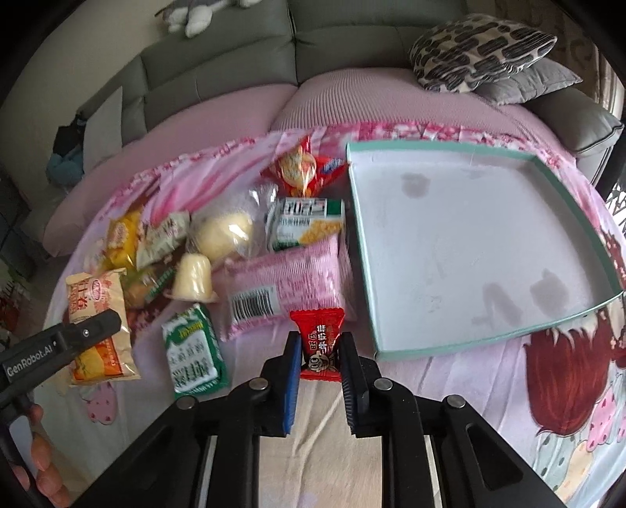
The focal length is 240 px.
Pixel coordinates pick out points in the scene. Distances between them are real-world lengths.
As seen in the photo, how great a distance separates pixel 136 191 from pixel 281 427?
0.501 m

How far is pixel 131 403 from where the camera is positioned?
0.152 metres

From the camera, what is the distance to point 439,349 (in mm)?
118

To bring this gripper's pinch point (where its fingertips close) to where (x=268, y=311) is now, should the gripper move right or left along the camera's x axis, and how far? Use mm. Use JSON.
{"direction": "left", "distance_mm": 32}

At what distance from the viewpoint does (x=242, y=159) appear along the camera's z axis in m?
0.315

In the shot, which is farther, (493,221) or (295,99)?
(295,99)

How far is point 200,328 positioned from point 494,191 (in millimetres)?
323

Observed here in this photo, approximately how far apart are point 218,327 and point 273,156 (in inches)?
9.42

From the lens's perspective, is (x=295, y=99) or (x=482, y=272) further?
(x=295, y=99)

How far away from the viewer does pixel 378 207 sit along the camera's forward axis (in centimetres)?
21.6

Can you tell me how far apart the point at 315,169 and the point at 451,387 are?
0.214m

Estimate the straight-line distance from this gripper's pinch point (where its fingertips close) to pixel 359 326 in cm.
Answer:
4.4

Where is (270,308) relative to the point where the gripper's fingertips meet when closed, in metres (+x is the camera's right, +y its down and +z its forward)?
(-0.031, -0.016, 0.021)

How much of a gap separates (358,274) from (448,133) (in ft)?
0.964

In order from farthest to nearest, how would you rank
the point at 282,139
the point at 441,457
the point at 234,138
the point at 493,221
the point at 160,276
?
the point at 234,138 > the point at 282,139 > the point at 160,276 > the point at 493,221 > the point at 441,457

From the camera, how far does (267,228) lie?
19.6cm

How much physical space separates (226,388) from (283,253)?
0.106 m

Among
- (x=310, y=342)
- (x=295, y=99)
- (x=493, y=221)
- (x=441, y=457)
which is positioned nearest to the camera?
(x=441, y=457)

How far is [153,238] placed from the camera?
0.240 metres

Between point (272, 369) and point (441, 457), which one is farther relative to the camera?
point (272, 369)

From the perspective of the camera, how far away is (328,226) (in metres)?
0.184

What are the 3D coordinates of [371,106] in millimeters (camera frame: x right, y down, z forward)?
(101, -317, 363)

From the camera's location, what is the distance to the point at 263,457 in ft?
0.401

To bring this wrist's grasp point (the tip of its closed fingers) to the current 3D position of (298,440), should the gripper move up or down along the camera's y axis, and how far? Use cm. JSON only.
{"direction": "down", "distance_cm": 6.9}

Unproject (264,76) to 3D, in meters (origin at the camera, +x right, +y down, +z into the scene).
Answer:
(-0.202, -0.755, 0.664)

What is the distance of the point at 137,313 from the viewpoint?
206 millimetres

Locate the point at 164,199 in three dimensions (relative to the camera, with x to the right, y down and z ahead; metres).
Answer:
(-0.230, -0.114, 0.296)
